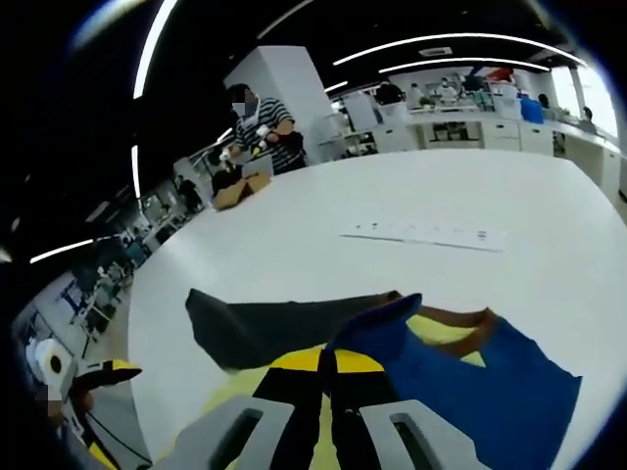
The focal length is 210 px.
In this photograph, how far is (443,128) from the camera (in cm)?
332.1

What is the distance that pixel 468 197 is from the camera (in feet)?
1.131

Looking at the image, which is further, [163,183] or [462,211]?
[163,183]

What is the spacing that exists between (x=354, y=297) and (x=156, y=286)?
0.773 metres

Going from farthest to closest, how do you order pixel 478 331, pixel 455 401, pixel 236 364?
pixel 236 364 → pixel 478 331 → pixel 455 401

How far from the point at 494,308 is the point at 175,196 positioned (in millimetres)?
5989

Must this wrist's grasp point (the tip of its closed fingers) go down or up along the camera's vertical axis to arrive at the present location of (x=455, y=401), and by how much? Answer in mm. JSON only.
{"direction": "down", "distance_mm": 62}

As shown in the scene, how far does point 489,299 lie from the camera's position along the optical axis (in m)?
0.180

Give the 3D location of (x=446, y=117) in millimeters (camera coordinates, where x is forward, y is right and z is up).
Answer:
(1686, 1385, 1525)

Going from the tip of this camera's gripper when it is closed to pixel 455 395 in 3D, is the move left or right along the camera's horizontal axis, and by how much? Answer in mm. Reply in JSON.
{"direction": "right", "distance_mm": 91}

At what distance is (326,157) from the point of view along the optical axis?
265.5 centimetres

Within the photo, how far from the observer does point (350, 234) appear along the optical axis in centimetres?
39.6

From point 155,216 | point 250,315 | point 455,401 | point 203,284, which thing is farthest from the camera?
point 155,216

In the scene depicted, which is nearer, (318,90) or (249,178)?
(249,178)

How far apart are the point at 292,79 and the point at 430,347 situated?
3452mm

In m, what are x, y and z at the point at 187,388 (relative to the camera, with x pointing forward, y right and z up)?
(0.214, -0.208, -0.209)

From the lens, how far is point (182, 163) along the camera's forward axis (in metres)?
4.251

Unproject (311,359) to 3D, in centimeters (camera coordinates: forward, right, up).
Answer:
(8.7, -0.6, -5.1)

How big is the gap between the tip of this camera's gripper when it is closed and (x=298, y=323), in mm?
151

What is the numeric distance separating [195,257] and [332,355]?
730 mm

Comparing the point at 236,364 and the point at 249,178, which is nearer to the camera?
the point at 236,364

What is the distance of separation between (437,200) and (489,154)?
0.419 meters

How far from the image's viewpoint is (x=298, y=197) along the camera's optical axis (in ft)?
2.286

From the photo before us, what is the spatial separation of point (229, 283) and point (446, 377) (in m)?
0.421

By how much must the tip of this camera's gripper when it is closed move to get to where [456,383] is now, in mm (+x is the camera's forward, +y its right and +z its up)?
(-11, 94, -51)

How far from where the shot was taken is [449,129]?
323.9 centimetres

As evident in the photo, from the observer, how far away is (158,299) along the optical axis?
50.8 cm
